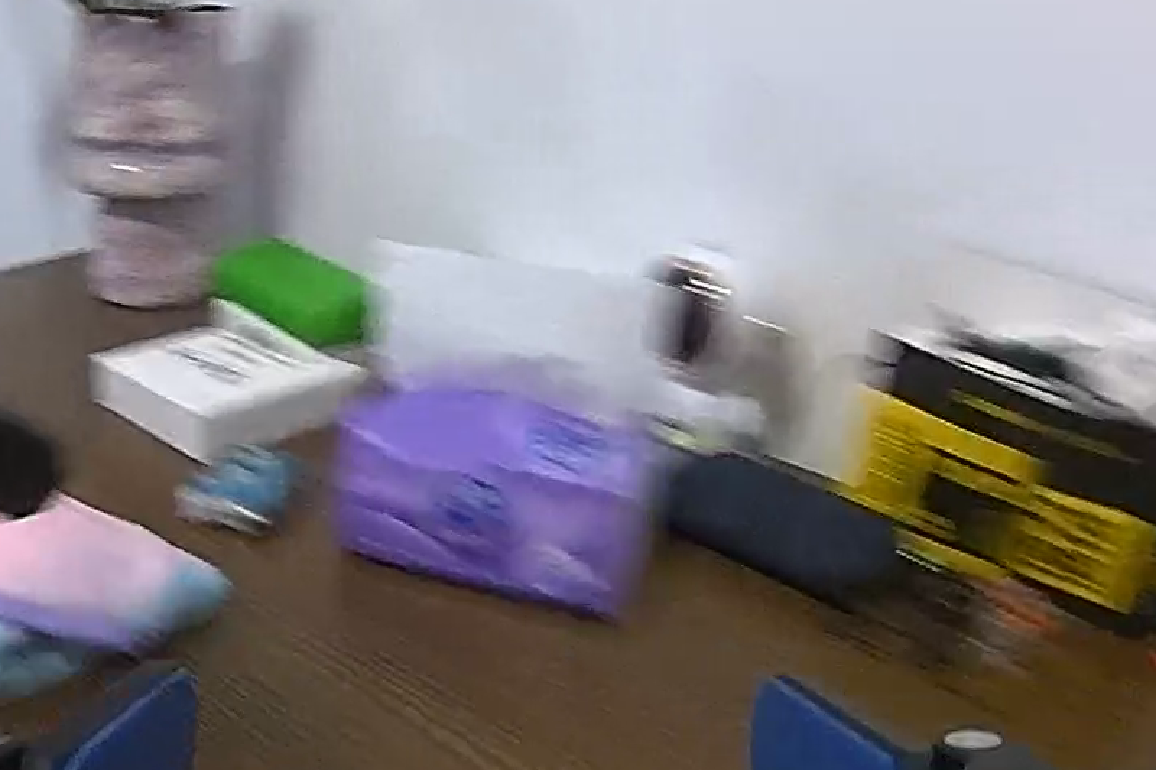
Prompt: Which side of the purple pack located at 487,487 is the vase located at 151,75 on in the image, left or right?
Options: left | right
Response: left

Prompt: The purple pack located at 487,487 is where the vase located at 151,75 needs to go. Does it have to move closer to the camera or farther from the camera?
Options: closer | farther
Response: closer

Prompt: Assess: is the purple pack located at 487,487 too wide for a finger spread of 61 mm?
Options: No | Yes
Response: Yes

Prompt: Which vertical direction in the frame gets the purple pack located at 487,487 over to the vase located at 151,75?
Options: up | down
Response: up

